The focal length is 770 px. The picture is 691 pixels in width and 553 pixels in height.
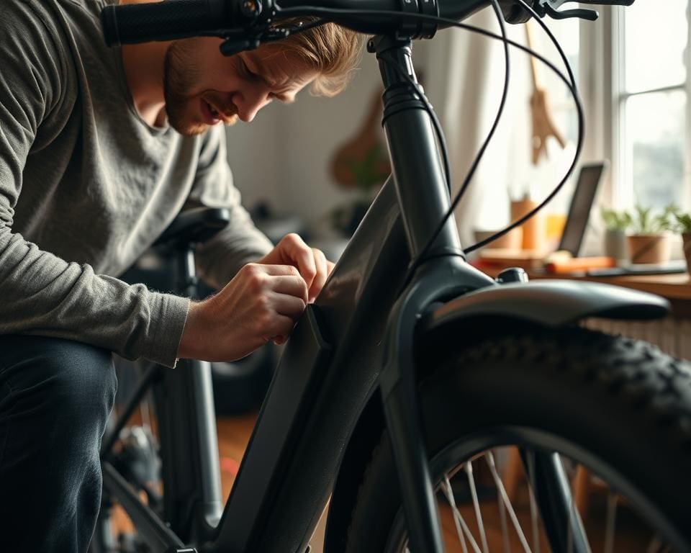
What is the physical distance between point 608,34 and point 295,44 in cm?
162

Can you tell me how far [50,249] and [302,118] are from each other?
10.1 ft

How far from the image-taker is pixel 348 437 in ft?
2.26

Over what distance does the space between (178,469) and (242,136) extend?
3.19m

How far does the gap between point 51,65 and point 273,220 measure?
314 cm

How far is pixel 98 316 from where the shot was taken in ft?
2.55

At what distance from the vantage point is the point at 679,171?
2078 mm

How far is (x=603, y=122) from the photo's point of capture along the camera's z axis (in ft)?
7.39

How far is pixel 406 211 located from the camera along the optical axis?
25.0 inches

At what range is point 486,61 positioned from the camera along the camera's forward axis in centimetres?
241

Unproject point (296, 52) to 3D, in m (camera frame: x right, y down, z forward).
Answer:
(-0.06, -0.26, 0.90)

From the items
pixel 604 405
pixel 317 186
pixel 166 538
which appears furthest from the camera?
pixel 317 186

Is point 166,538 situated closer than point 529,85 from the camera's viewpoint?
Yes

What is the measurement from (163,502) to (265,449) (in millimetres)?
493

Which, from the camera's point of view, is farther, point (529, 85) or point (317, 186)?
point (317, 186)

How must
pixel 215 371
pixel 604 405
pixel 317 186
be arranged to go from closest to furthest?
pixel 604 405
pixel 215 371
pixel 317 186

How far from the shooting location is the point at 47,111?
0.92 m

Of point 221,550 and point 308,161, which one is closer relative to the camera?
point 221,550

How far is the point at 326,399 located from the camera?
771 millimetres

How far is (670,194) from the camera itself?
6.94ft

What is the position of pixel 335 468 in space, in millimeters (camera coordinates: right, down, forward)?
(-10, 193, 776)

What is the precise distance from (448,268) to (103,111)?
0.63m

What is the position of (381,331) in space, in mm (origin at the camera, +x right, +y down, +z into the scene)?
(35, 53, 745)
